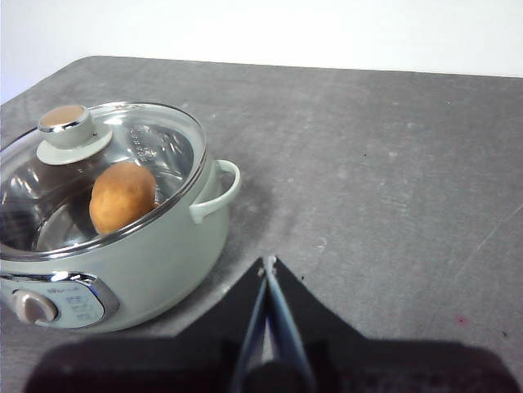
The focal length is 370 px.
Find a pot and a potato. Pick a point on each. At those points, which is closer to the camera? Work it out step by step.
Pot: pixel (69, 277), depth ≈ 29.9 cm
Potato: pixel (122, 196), depth ≈ 38.3 cm
Depths: 29.9 < 38.3
Closer: pot
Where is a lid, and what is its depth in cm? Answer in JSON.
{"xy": [166, 151], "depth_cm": 43.8}
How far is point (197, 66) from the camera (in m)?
0.864
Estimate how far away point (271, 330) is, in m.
0.114
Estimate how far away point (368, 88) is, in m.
0.702
